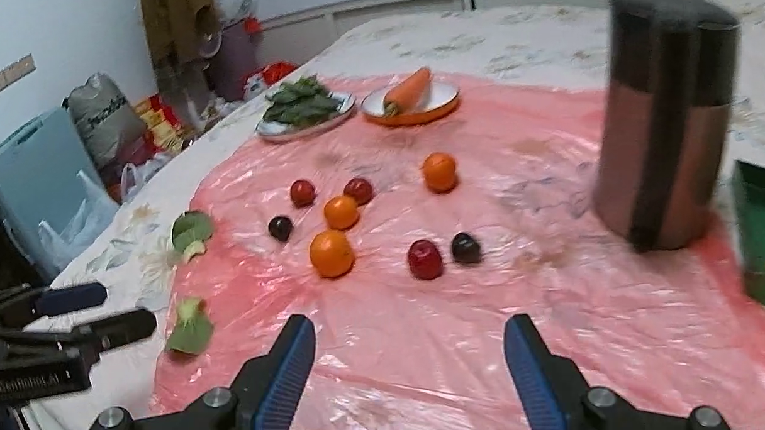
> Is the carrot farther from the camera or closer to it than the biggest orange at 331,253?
Farther.
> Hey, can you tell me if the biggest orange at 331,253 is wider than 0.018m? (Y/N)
Y.
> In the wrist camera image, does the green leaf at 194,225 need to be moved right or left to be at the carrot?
Right.
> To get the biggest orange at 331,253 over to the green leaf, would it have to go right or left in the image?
Left.
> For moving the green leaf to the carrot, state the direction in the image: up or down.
Up.
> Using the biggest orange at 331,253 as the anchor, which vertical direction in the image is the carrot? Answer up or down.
Up.
